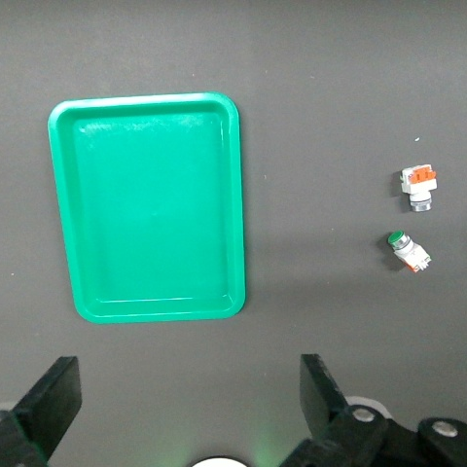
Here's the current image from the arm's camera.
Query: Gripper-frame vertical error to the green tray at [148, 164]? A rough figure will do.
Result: Up 13 cm
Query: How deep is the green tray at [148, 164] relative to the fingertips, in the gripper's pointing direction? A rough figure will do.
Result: 40 cm
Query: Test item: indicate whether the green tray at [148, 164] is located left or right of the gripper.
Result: Left
